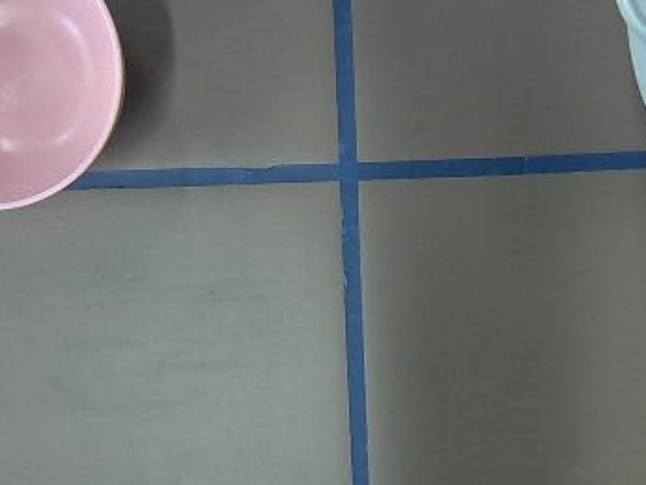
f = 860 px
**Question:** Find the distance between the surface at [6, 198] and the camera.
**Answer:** 18 inches

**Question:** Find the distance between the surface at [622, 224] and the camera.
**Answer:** 19 inches

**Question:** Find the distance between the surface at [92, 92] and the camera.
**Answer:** 19 inches

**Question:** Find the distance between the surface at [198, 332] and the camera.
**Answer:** 19 inches

